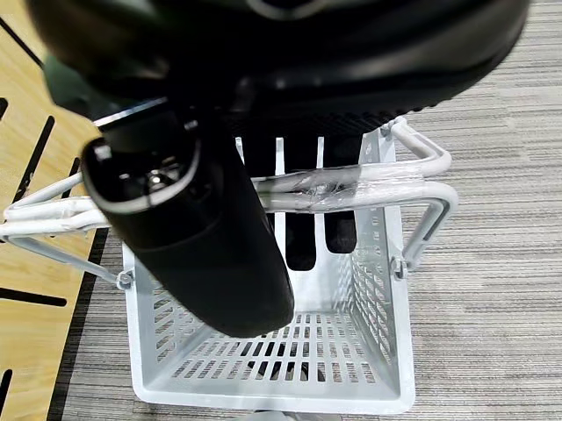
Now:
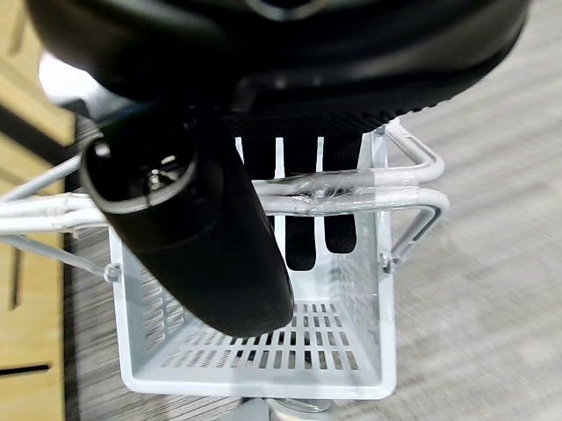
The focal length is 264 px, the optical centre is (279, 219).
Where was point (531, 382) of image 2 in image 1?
out of view
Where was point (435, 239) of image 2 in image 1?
[494, 318]
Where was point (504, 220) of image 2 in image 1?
out of view
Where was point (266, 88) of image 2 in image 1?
on the gripper
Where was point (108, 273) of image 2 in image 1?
moved
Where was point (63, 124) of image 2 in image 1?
hidden
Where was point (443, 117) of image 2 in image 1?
[543, 191]
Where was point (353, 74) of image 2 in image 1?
on the gripper
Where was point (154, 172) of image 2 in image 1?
on the gripper
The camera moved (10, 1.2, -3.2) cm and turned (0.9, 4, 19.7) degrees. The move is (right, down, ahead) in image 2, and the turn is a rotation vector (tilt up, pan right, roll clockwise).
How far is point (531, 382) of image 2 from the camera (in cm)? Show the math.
Same point in image 1: out of view, so can't triangulate
Estimated depth: about 50.4 cm
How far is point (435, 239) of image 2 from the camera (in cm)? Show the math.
Same point in image 1: (494, 318)
Lens distortion: small
Corrected for the turn = (494, 318) rotated by (-0.9, -4, -19.7) degrees = (486, 246)
Disparity in x = 486 - 435 = 51 px
Pixels from centre = 486 - 279 = 207 px
Depth = (focal length * move right - pixels from centre * move ahead) / disparity = (264 * 10 - 207 * (-3.2)) / 51 = (2640 - (-662.4)) / 51 = 3302.4 / 51 = 64.8 cm
